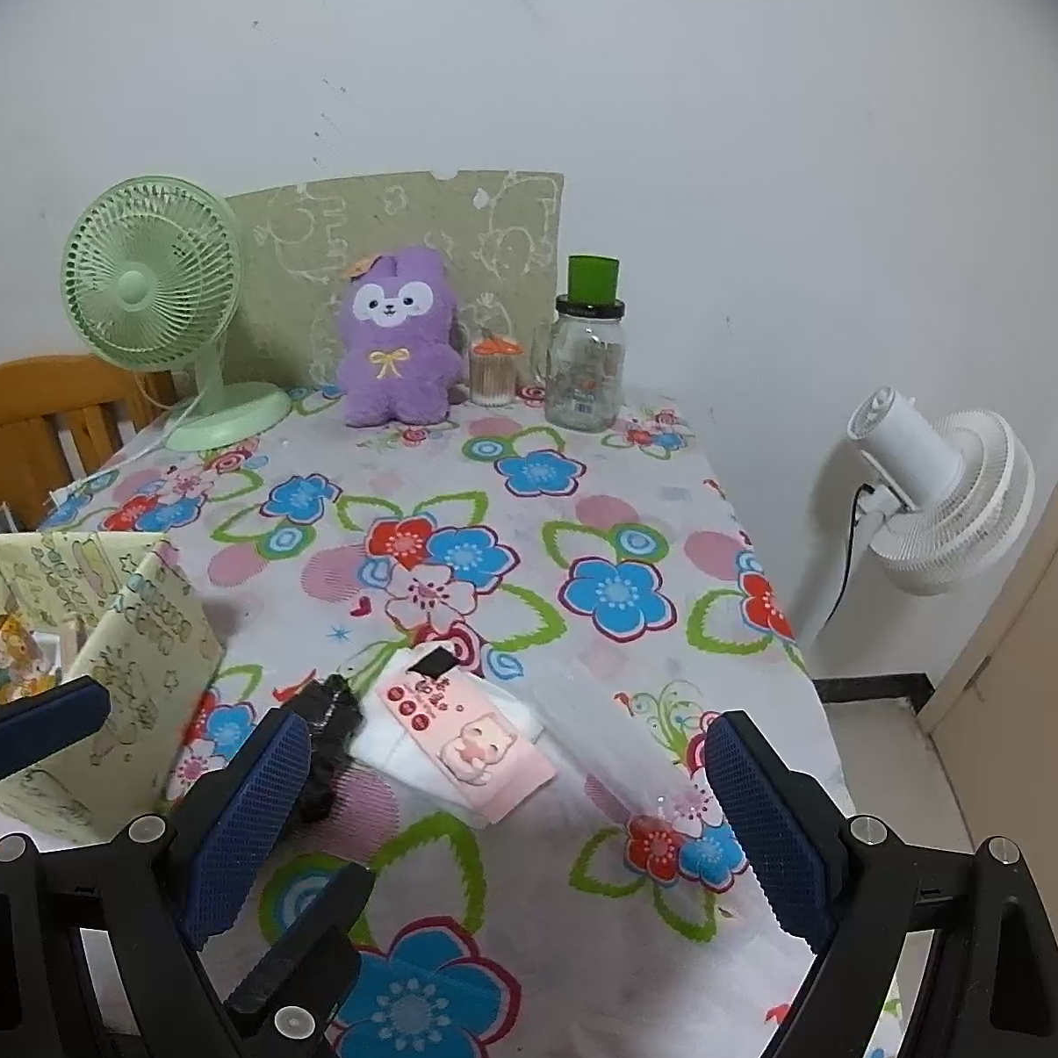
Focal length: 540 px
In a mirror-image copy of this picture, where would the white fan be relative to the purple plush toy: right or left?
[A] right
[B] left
B
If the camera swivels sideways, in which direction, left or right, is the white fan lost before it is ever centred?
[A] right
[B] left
B
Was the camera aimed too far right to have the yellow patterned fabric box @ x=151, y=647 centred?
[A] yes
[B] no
A
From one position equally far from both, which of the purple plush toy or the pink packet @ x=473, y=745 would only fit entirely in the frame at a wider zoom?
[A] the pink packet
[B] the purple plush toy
B
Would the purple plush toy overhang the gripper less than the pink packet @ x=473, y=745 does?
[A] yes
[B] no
B
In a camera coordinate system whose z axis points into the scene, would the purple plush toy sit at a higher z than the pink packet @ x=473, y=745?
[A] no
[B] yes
B
